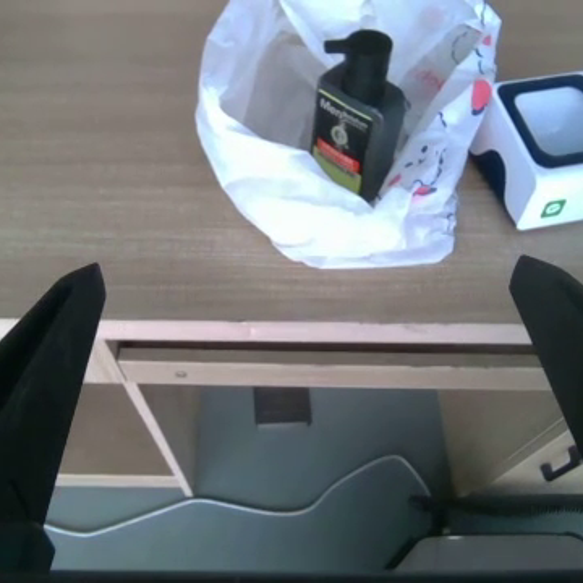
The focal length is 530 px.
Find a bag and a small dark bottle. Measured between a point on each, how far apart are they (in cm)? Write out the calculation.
Bag: at (264, 59), depth ≈ 48.5 cm
Small dark bottle: at (361, 104), depth ≈ 37.3 cm
Offset in the image plane ≈ 10.8 cm
Depth offset = 48.5 - 37.3 = 11.2 cm
Straight-line distance = √(offset in the image plane² + depth offset²) = √(10.8² + 11.2²) = 15.6 cm
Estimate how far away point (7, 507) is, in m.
0.081
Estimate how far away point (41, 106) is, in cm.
52.3
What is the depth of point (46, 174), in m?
0.470
